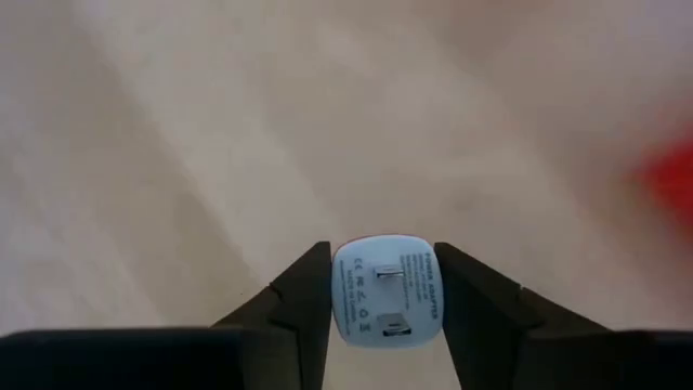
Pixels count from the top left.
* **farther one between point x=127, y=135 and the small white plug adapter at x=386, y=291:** Point x=127, y=135
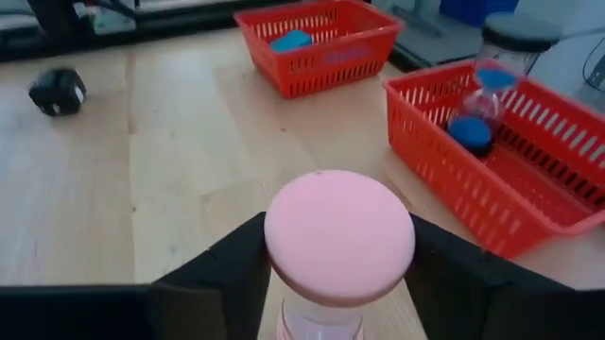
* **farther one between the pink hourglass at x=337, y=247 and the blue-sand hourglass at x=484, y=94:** The blue-sand hourglass
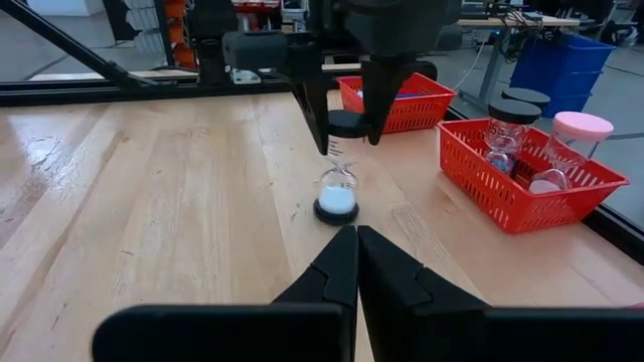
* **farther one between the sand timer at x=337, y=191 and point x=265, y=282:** The sand timer at x=337, y=191
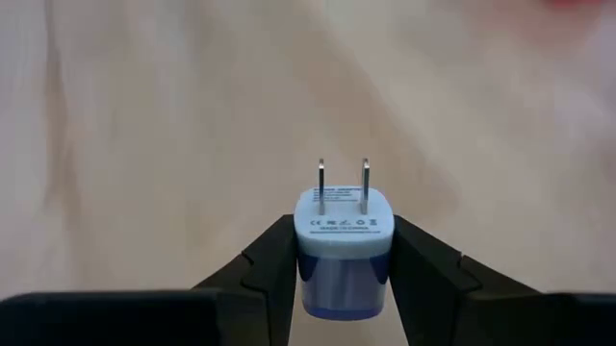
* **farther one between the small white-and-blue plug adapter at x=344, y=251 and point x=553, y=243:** Point x=553, y=243
